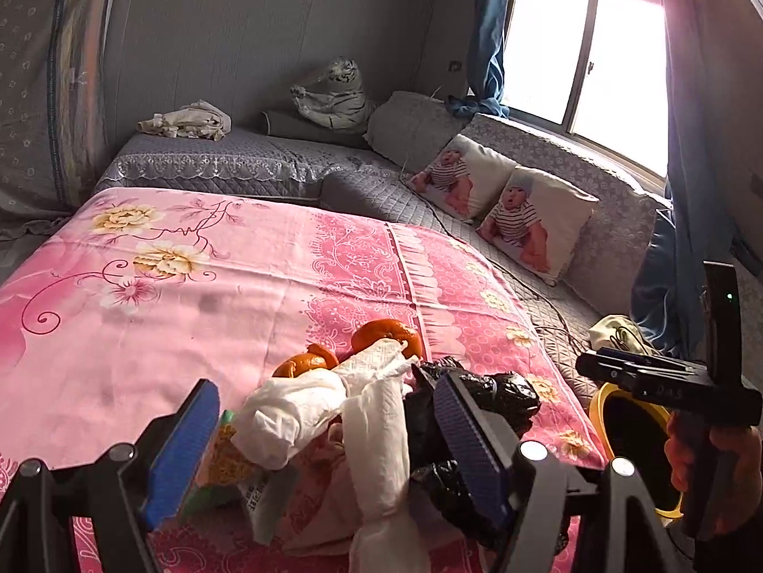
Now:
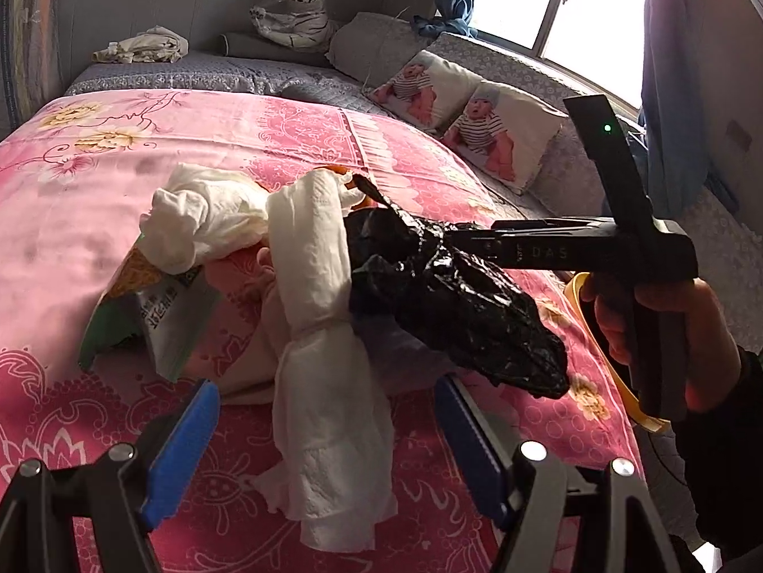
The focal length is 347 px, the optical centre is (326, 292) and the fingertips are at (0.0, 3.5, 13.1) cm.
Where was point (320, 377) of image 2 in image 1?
[384, 555]
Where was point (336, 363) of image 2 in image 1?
[396, 544]
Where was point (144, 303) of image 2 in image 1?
[245, 493]
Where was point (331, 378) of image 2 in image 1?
[392, 555]
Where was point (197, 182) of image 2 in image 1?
[287, 401]
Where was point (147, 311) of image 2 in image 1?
[247, 499]
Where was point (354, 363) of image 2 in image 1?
[409, 542]
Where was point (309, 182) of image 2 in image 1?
[379, 394]
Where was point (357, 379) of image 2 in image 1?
[410, 553]
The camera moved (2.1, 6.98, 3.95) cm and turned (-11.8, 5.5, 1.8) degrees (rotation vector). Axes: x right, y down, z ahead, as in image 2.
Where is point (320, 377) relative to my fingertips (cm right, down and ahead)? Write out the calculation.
In image 1: (384, 555)
Lens distortion: too large to triangulate
Estimated depth ~ 12.2 cm
Right of the camera = (x - centre x) * depth / focal length = (320 - 326) * 12.2 / 347 = -0.2 cm
Down from the camera = (y - centre y) * depth / focal length = (377 - 292) * 12.2 / 347 = 3.0 cm
Offset = (right, down, depth) - fingertips = (-0.2, 3.0, 12.2) - (0.0, 3.5, 13.1) = (-0.2, -0.5, -0.9) cm
Would closing now pinch that exact spot? yes
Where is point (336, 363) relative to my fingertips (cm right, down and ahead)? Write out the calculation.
In image 1: (396, 544)
Lens distortion: too large to triangulate
Estimated depth ~ 12.6 cm
Right of the camera = (x - centre x) * depth / focal length = (336 - 326) * 12.6 / 347 = 0.4 cm
Down from the camera = (y - centre y) * depth / focal length = (363 - 292) * 12.6 / 347 = 2.6 cm
Offset = (right, down, depth) - fingertips = (0.4, 2.6, 12.6) - (0.0, 3.5, 13.1) = (0.4, -0.9, -0.5) cm
Would closing now pinch that exact spot? yes
